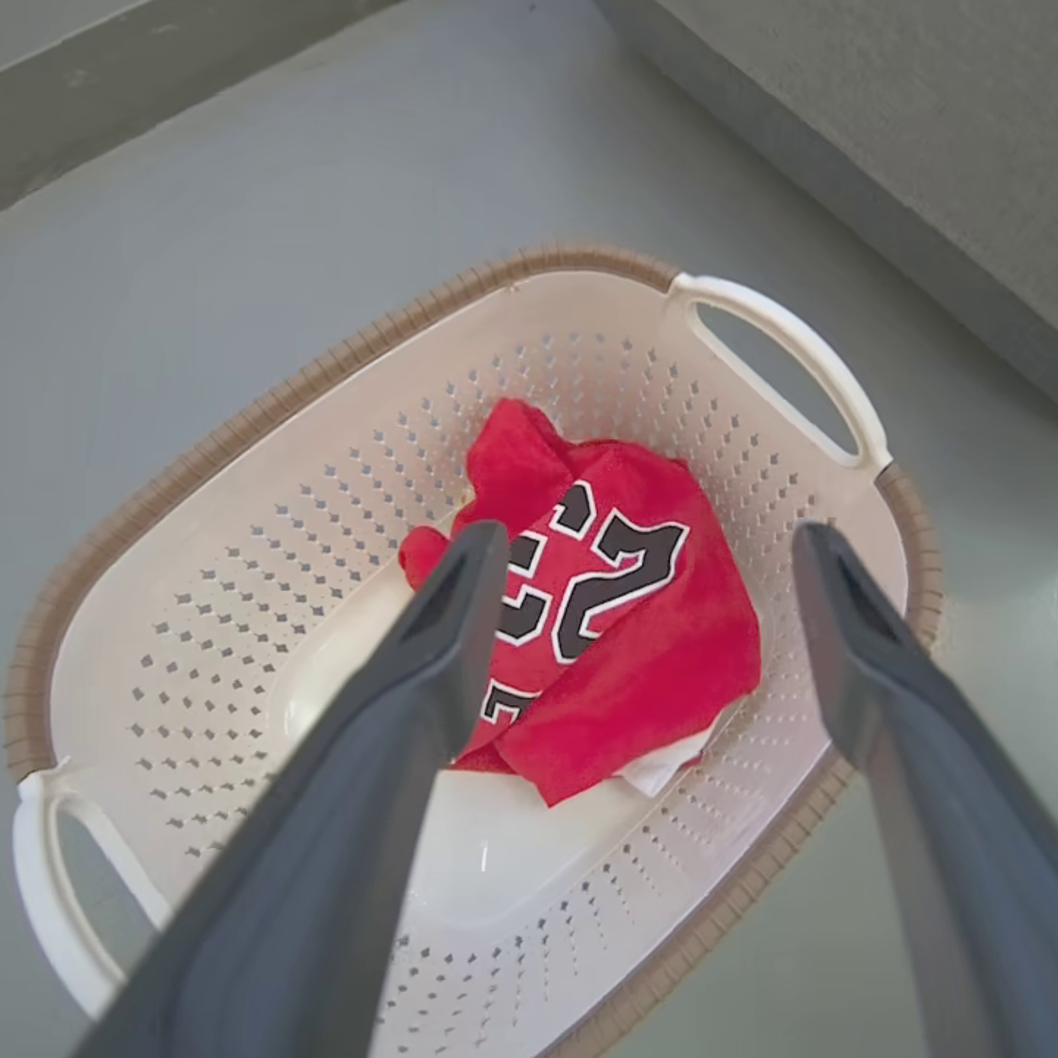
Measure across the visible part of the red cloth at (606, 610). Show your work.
Actual size ≈ 14.2 cm
Edge pixels: (605, 440), (607, 775)
Size in the image = √((607 − 605)² + (775 − 440)²) = 335 px
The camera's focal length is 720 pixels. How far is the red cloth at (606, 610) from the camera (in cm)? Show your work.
Distance = focal length × actual size ÷ size in the image = 720 × 14.2 ÷ 335 = 30.5 cm
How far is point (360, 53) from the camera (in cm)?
49.2
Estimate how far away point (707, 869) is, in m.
0.233
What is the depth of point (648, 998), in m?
0.201
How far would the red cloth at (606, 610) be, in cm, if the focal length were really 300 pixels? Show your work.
Distance = focal length × actual size ÷ size in the image = 300 × 14.2 ÷ 335 = 12.7 cm
